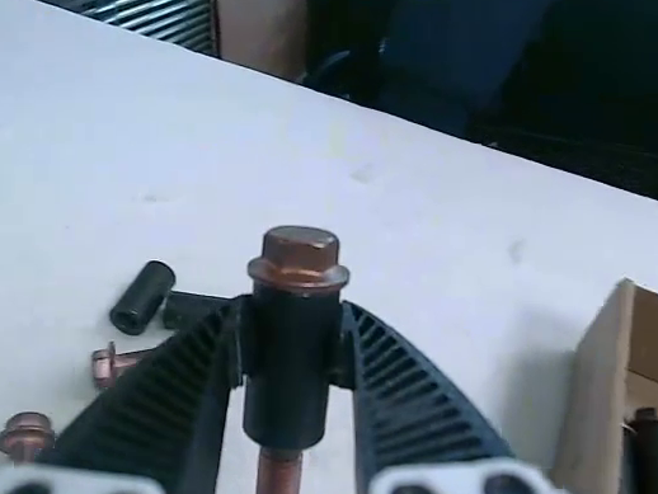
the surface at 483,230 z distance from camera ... 15 inches
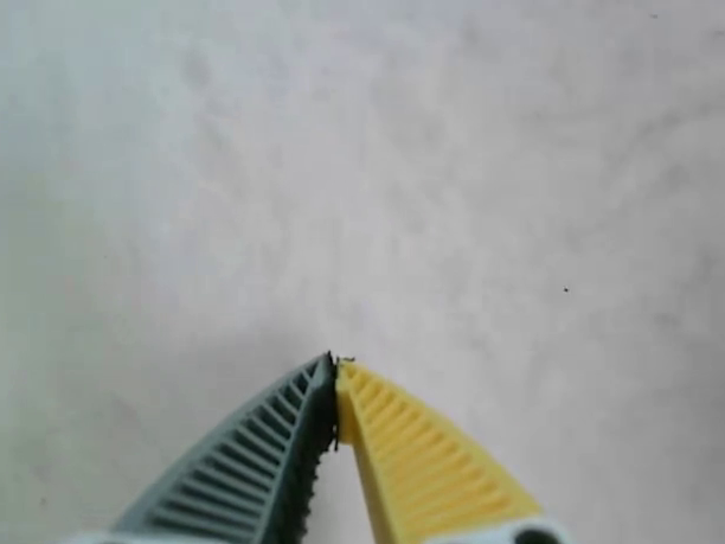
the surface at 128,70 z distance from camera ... 7 inches
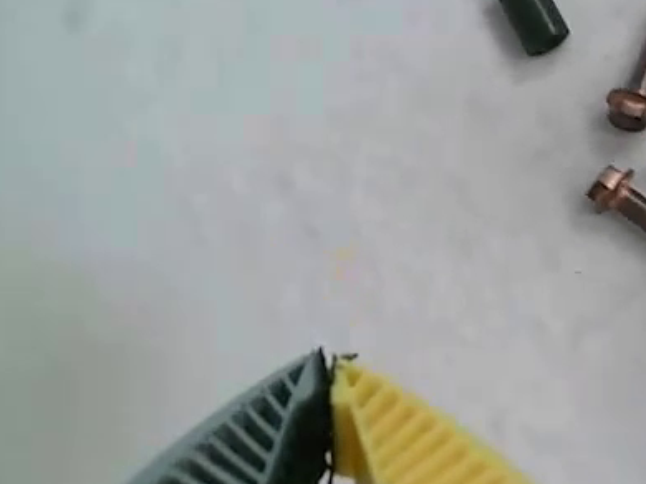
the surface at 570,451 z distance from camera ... 10 inches
